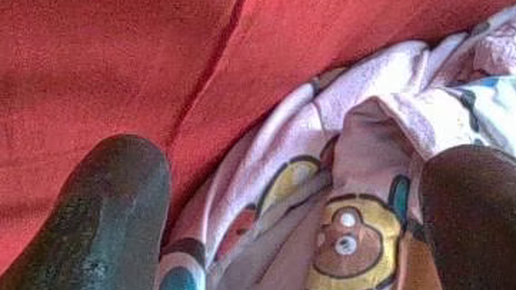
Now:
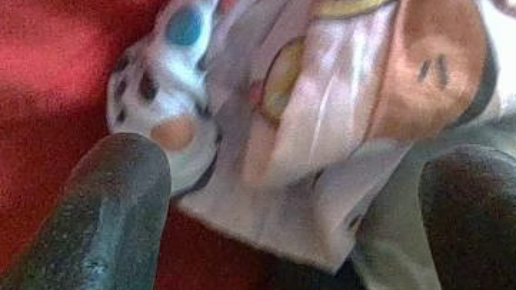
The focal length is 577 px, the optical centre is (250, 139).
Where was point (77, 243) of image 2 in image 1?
on the gripper
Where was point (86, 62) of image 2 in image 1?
out of view
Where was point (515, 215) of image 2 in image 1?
on the gripper
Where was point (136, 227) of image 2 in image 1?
on the gripper
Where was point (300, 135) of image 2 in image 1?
out of view
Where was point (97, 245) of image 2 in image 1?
on the gripper
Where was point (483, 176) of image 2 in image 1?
on the gripper
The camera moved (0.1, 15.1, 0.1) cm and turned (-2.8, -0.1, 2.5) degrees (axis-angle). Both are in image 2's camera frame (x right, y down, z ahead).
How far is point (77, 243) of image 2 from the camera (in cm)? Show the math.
Same point in image 1: it moves with the camera, so can't triangulate
Estimated depth ≈ 6.7 cm
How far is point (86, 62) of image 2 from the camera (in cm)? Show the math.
Same point in image 1: out of view, so can't triangulate
Estimated depth ≈ 35.9 cm
